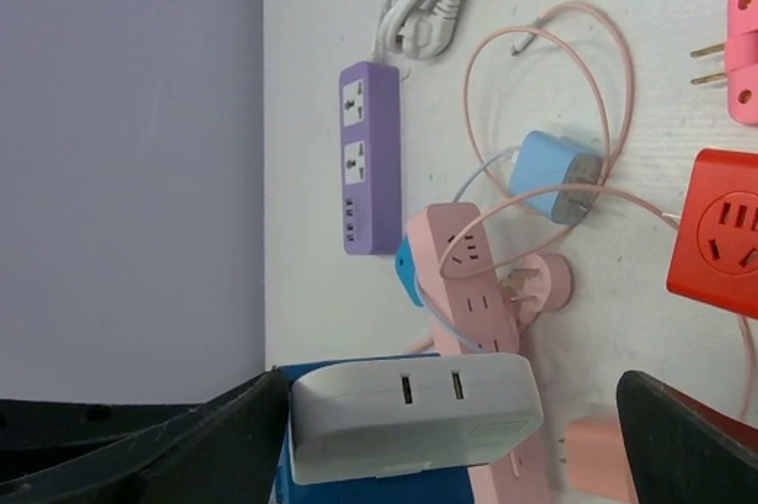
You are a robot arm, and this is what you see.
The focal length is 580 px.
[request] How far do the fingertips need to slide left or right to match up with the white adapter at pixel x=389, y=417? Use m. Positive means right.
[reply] -0.015
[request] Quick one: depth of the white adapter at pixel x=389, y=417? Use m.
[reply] 0.139
